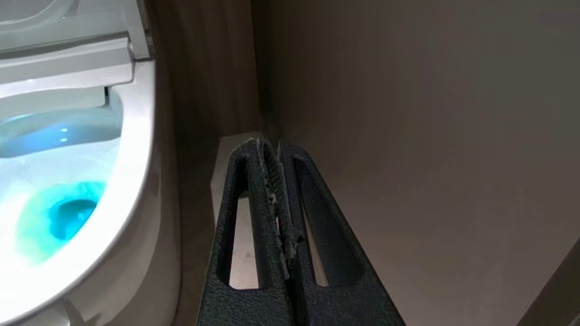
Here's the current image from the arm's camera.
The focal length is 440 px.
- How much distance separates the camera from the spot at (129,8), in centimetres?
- 63.2 cm
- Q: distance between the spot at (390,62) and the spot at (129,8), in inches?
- 18.4 in
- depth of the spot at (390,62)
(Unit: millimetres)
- 327 mm
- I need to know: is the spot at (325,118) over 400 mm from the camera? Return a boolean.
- true
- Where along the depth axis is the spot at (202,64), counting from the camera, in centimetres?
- 102.9 cm
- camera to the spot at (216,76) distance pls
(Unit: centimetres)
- 106.3 cm
